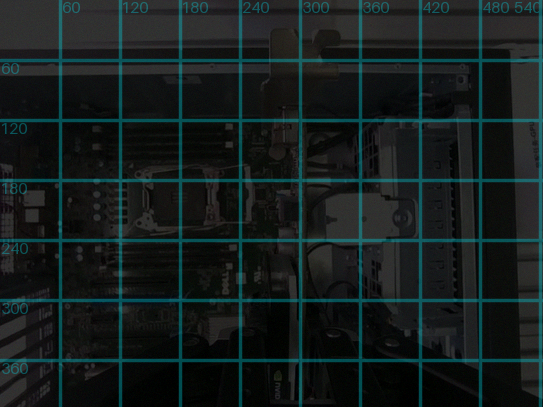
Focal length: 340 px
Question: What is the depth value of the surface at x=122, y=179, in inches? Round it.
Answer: 15

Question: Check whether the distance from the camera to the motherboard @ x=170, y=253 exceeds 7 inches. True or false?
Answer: true

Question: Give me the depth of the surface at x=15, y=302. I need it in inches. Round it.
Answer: 12

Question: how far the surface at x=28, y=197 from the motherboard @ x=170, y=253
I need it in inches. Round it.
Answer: 6

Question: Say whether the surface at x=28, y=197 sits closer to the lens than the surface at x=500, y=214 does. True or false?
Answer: false

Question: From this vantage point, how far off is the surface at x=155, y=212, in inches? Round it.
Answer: 15

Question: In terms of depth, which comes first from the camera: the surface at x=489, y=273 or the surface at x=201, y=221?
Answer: surface at x=489, y=273

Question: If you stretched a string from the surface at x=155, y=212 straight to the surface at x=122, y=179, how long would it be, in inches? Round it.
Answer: 2

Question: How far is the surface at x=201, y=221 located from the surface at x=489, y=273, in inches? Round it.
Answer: 11

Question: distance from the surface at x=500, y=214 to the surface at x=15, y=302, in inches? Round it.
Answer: 17

